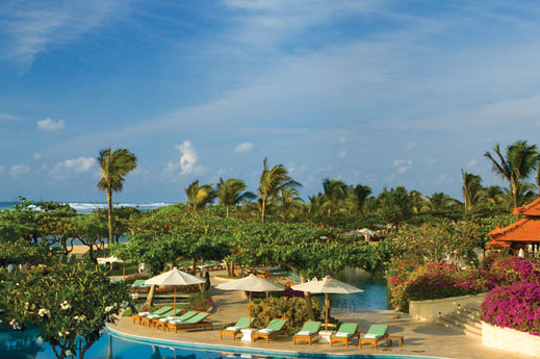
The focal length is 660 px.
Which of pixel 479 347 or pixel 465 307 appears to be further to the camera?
pixel 465 307

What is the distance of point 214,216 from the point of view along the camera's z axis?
140ft

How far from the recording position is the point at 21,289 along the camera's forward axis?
15.3m

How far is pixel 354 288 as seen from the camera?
72.6 feet

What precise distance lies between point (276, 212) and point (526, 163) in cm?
2453

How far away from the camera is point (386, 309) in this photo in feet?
95.9

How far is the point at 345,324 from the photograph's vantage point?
851 inches

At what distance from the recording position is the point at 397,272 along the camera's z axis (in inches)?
1100

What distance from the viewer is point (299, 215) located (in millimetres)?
57920

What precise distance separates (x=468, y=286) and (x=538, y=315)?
6.01 m

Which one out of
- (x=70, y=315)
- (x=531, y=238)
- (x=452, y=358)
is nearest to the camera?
(x=70, y=315)

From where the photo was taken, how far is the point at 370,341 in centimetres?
2019

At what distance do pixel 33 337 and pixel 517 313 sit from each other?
16799mm

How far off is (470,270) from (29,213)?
96.5ft

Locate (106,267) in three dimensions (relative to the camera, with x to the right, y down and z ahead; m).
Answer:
(-4.77, 2.61, 19.35)

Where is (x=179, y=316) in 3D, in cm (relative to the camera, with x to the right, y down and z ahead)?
(-327, 499, 2366)

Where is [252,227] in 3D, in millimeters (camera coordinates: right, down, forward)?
(-856, 2392, 32383)

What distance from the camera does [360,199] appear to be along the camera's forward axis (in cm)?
6265

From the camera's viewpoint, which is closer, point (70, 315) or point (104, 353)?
point (70, 315)

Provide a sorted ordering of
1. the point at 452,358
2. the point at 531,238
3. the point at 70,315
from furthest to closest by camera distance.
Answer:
the point at 531,238
the point at 452,358
the point at 70,315

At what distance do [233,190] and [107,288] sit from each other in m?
41.7

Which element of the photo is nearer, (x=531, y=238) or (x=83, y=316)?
(x=83, y=316)

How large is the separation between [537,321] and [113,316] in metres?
12.1
